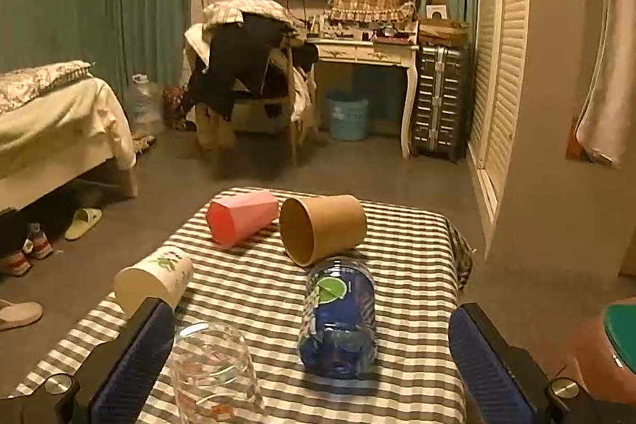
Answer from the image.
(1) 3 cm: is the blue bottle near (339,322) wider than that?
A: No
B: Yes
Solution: B
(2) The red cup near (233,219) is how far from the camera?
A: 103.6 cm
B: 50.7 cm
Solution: B
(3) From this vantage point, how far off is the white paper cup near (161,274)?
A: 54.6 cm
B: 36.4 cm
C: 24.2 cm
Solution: B
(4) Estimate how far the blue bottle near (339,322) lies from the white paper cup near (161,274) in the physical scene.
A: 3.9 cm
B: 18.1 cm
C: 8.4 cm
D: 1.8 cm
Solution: B
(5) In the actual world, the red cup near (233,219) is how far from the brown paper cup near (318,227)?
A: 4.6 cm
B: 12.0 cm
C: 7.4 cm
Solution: B
